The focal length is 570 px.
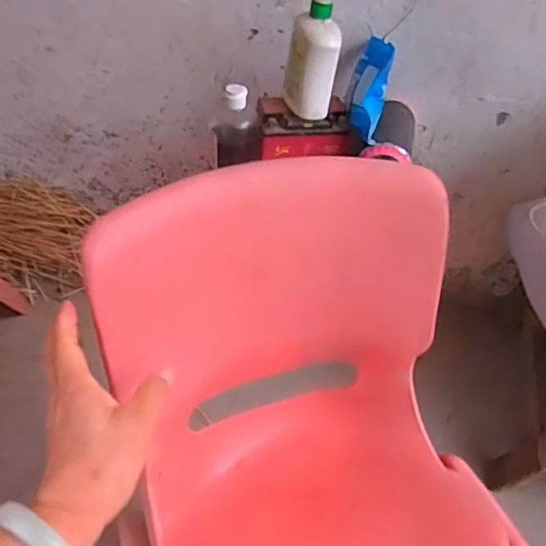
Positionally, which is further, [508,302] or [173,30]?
[508,302]

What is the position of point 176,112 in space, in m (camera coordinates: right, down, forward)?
(-0.175, -0.292, 1.038)

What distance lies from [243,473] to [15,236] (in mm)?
749

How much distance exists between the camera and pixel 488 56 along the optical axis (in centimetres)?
84.7

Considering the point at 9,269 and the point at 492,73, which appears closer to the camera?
the point at 492,73

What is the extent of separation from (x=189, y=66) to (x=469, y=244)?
60.5cm

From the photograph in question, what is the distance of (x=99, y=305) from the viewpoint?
1.405ft

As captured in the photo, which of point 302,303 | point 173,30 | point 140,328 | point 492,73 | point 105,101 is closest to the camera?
point 140,328

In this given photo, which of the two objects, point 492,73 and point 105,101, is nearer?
point 492,73

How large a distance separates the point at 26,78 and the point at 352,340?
33.64 inches

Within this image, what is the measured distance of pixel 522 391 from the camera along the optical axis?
3.065ft

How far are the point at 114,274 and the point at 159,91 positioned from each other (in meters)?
0.681

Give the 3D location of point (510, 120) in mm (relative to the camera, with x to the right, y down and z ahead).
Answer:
(371, -238, 892)

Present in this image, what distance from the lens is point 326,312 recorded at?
554 millimetres

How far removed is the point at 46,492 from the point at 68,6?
34.41 inches

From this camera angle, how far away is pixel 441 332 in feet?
3.631

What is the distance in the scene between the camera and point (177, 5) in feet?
3.007

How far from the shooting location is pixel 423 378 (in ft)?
3.431

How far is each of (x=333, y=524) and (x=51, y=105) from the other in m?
0.938

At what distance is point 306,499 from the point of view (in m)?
0.538

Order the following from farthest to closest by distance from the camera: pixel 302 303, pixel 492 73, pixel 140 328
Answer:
pixel 492 73, pixel 302 303, pixel 140 328

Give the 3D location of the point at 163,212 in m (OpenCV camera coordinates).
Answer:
(-0.086, -0.047, 0.446)

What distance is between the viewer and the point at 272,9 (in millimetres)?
876
